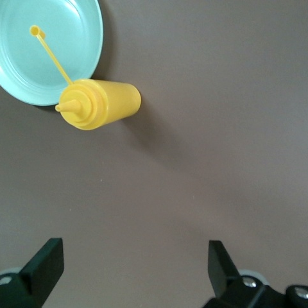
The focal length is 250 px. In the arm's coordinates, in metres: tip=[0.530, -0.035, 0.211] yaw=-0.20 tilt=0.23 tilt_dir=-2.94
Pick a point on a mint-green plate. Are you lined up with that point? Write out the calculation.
Mint-green plate: pixel (5, 38)
Spot straight below the gripper: (176, 166)
Gap right in the image ≈ -0.260 m
Gap up in the image ≈ 0.192 m
Image right, in the arm's axes = (cos(yaw), sin(yaw)) = (cos(-0.20), sin(-0.20)) = (0.980, -0.199)
Image up, in the arm's axes = (-sin(yaw), cos(yaw)) = (0.199, 0.980)
Move = gap right * image right + gap up * image up = -0.260 * (0.980, -0.199) + 0.192 * (0.199, 0.980) = (-0.217, 0.240) m
New position = tip + move = (0.530, -0.035) + (-0.217, 0.240) = (0.313, 0.205) m
Distance to move = sqrt((-0.217)^2 + 0.240^2) = 0.324 m
Lined up (within 0.02 m)? 0.324 >= 0.02, so no
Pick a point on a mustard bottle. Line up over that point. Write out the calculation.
Mustard bottle: pixel (99, 104)
Spot straight below the gripper: (176, 166)
Gap right in the image ≈ -0.052 m
Gap up in the image ≈ 0.091 m
Image right, in the arm's axes = (cos(yaw), sin(yaw)) = (cos(-0.20), sin(-0.20)) = (0.980, -0.199)
Image up, in the arm's axes = (-sin(yaw), cos(yaw)) = (0.199, 0.980)
Move = gap right * image right + gap up * image up = -0.052 * (0.980, -0.199) + 0.091 * (0.199, 0.980) = (-0.033, 0.100) m
New position = tip + move = (0.530, -0.035) + (-0.033, 0.100) = (0.497, 0.065) m
Distance to move = sqrt((-0.033)^2 + 0.100^2) = 0.105 m
Lined up already (within 0.02 m)? 0.105 >= 0.02, so no
